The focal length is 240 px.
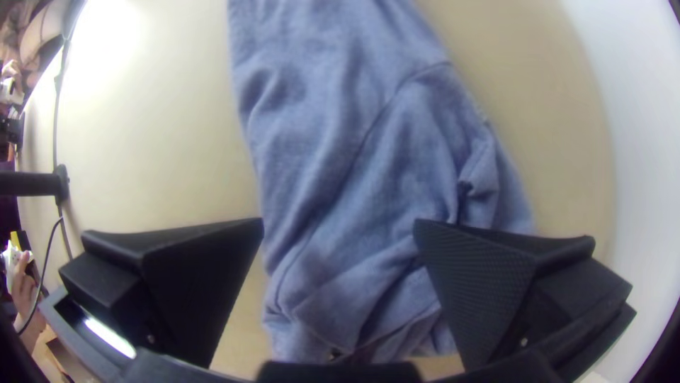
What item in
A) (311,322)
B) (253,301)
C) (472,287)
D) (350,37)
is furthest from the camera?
(253,301)

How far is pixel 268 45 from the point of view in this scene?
0.146 metres

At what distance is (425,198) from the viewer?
10.9cm

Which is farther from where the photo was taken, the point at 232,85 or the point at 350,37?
the point at 232,85

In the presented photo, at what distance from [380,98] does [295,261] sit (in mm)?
91

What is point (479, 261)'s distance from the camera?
58 mm

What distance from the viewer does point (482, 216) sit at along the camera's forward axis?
0.332 feet

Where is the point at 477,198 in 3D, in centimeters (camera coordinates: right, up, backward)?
(6.5, -1.7, -10.1)

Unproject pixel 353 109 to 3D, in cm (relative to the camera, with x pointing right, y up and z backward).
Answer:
(0.6, 2.6, -11.7)

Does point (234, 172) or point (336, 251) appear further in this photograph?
point (234, 172)

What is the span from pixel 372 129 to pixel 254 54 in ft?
0.326

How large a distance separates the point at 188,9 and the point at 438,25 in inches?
9.05

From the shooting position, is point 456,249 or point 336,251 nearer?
point 456,249

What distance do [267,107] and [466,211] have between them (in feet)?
0.388

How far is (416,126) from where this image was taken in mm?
109

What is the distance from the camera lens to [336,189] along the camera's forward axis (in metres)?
0.115

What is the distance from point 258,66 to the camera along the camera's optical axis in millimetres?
137

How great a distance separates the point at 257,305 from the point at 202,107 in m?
0.155

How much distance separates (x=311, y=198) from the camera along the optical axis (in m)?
0.114

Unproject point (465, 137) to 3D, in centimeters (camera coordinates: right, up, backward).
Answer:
(6.0, 1.2, -10.6)

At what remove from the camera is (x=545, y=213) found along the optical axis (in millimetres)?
169

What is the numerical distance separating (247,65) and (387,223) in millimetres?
128

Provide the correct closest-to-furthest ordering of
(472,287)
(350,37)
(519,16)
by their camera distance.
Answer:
1. (472,287)
2. (350,37)
3. (519,16)
